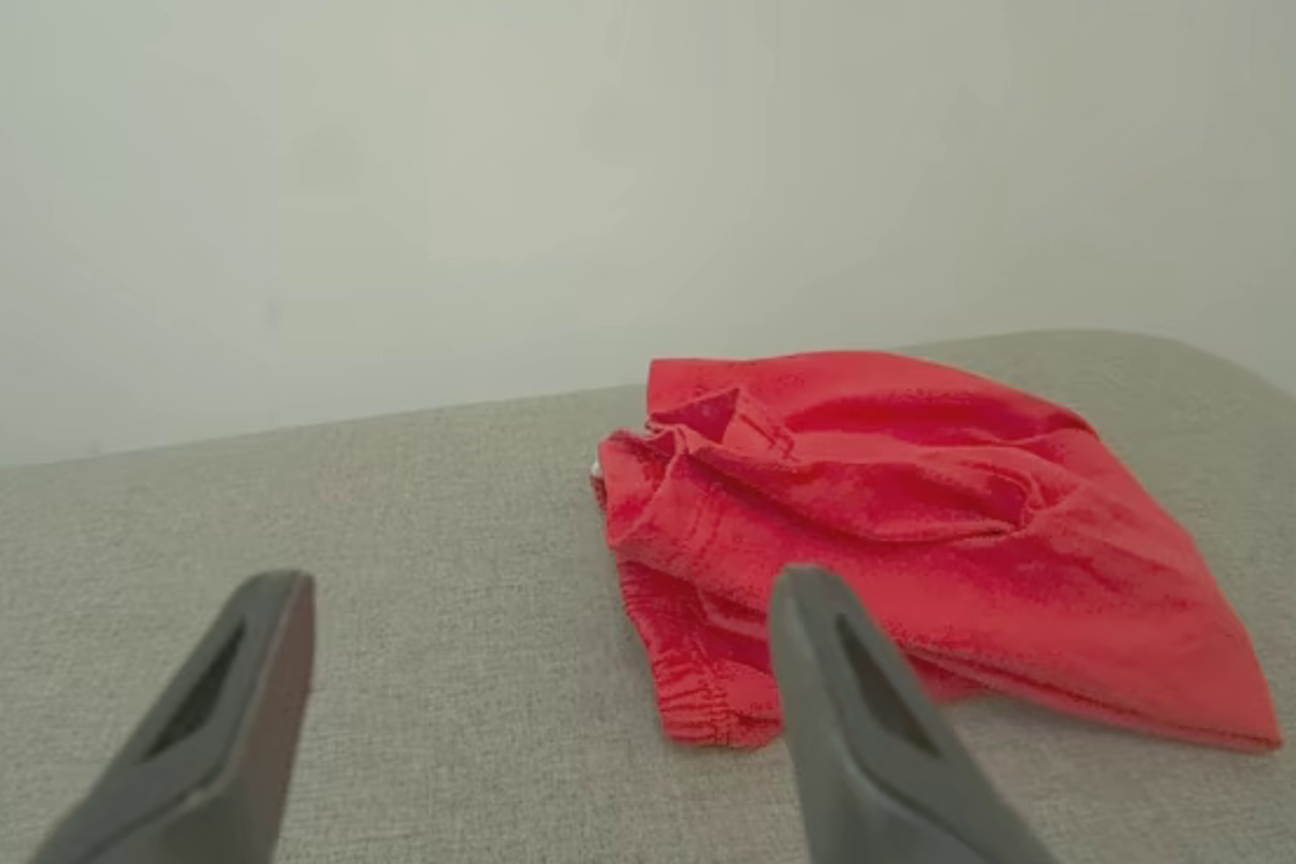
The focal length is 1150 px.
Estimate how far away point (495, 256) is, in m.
0.597
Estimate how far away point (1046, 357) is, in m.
0.496
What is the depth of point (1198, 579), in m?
0.278
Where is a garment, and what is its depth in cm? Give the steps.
Pixel: (875, 467)
Edge pixels: (609, 547), (1198, 552)
Apparent span = sqrt((1198 - 609)^2 + (552 - 547)^2) = 589 px
Real span ≈ 15.0 cm
Distance = focal length * real span / apparent span = 1150 * 15.0 / 589 = 29.3 cm
